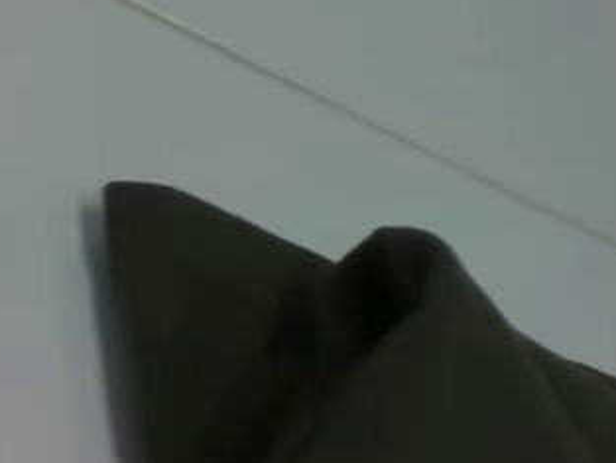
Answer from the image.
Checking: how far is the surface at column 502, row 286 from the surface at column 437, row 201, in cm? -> 3.1 cm
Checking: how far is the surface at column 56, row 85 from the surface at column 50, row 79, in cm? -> 0.2 cm
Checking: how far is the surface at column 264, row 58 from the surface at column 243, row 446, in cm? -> 14.4 cm
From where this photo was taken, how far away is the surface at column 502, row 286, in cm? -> 33.4 cm
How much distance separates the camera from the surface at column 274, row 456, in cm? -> 24.0 cm
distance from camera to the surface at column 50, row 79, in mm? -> 287 mm
